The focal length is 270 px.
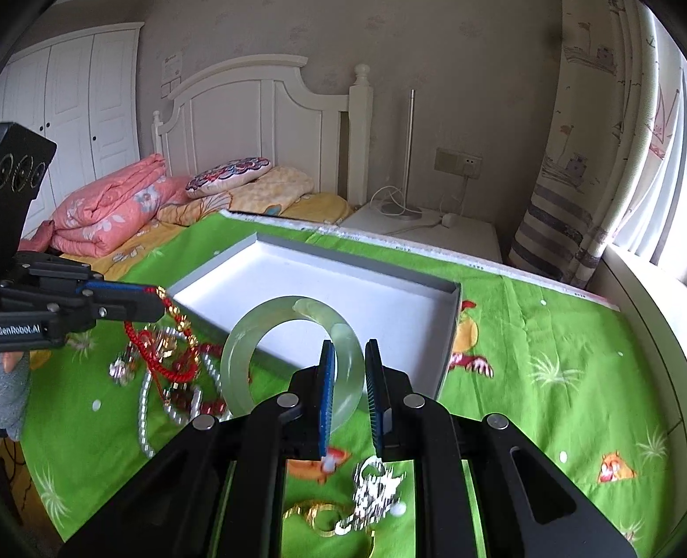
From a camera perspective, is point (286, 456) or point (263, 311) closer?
point (286, 456)

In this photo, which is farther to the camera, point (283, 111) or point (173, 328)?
point (283, 111)

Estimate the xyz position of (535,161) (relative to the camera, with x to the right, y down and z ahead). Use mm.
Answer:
(690, -431, 732)

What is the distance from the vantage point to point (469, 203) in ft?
3.064

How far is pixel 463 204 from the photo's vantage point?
0.946m

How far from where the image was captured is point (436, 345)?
241mm

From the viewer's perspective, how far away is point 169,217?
93.4 centimetres

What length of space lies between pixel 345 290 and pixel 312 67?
1.069 metres

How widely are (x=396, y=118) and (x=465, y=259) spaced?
75.8 centimetres

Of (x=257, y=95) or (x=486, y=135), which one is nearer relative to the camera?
(x=486, y=135)

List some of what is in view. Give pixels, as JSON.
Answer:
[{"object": "pale green bangle", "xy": [294, 357]}, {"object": "red cord bracelet", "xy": [158, 357]}]

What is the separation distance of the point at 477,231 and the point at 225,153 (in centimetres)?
125.3

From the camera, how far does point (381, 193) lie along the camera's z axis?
3.359 ft

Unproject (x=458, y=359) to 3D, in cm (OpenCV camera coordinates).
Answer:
(10.9, 7.6, 23.4)

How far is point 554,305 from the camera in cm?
29.7

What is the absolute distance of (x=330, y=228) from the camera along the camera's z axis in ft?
1.530

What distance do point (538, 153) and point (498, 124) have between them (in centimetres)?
18.0

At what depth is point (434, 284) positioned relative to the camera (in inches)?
11.75
